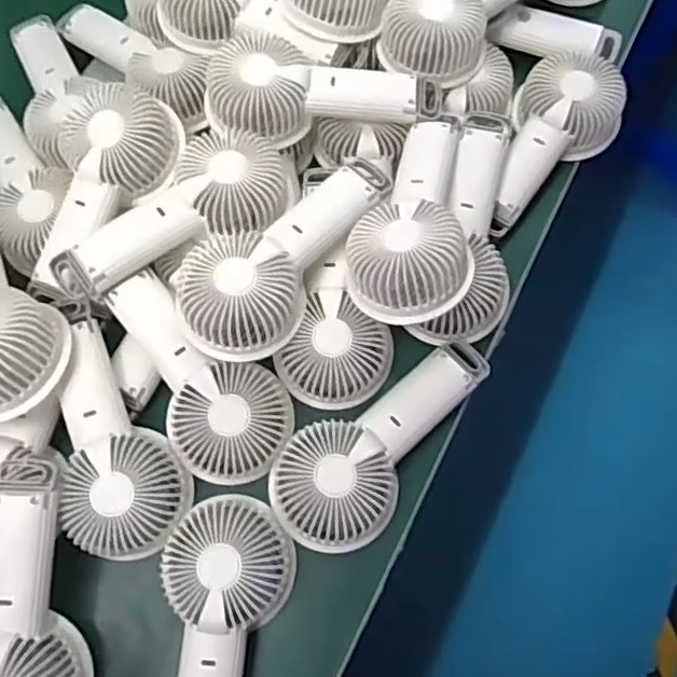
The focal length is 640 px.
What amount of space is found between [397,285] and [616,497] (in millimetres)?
983

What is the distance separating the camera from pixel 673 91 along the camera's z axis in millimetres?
1247

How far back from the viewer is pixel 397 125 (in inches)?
20.04

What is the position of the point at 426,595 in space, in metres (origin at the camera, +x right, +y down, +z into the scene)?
(0.185, 0.541, 1.346)

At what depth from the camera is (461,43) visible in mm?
521

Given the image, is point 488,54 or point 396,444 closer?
point 396,444

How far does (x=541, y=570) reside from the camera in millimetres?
1154

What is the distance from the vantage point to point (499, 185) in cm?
50.9

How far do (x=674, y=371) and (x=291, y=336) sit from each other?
1040 mm

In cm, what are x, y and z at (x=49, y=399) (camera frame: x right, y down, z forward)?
(-20.6, 4.3, 45.4)

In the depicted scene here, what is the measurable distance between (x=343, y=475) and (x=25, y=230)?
0.32 m

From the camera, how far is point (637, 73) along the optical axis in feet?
4.16

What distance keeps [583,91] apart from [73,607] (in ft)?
1.82

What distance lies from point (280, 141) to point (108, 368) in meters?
0.22

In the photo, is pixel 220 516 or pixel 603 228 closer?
pixel 220 516

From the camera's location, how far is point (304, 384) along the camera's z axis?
461 mm

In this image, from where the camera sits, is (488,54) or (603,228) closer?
(488,54)

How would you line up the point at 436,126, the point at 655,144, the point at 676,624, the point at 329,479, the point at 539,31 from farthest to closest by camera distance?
1. the point at 655,144
2. the point at 676,624
3. the point at 539,31
4. the point at 436,126
5. the point at 329,479

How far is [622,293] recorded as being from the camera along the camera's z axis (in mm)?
1300

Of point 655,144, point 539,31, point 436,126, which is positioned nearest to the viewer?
point 436,126

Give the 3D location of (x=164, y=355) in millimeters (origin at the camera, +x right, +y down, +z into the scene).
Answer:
(-122, 12, 448)

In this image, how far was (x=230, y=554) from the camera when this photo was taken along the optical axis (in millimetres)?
409

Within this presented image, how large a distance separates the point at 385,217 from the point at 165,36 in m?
0.27
